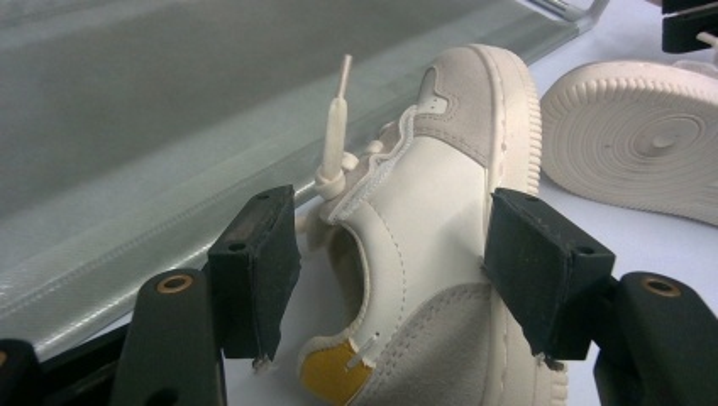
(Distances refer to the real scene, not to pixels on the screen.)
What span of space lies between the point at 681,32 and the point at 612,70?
0.442 ft

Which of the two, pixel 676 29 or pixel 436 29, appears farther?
pixel 436 29

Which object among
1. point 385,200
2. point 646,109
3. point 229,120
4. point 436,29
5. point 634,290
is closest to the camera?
point 634,290

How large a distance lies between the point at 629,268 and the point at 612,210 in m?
0.036

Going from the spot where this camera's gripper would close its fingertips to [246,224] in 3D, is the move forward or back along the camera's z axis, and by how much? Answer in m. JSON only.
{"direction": "back", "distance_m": 0.031}

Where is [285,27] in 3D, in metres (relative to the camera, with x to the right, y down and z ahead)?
(-0.054, -0.131, 0.275)

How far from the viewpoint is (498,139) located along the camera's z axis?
0.393 feet

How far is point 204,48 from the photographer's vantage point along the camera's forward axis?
0.251 m

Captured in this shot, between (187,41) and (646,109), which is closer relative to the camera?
(646,109)

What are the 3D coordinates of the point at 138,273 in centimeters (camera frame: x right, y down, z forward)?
(-9.2, 3.0, 15.4)

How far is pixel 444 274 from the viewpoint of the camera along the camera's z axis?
0.325 ft

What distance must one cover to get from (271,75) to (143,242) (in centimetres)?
13.4

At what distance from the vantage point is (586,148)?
176 millimetres

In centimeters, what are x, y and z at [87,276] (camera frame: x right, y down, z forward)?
(-11.2, 3.1, 15.1)

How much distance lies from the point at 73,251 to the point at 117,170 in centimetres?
4.7

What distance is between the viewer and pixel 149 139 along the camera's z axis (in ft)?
0.651

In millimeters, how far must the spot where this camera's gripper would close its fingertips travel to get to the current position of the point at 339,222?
16

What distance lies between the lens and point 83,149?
191mm

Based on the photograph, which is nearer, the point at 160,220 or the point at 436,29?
the point at 160,220

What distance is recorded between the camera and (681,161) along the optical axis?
0.551 ft

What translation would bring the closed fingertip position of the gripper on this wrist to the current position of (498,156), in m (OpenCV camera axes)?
(0.035, -0.021, 0.005)

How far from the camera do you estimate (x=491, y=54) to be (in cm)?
14.4

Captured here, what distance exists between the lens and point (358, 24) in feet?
0.941

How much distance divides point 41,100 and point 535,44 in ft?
1.109

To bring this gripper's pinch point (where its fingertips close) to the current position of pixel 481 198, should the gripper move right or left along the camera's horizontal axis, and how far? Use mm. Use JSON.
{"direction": "right", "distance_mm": 27}

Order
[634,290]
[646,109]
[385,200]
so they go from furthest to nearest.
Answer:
[646,109], [385,200], [634,290]

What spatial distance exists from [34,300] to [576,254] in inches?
7.35
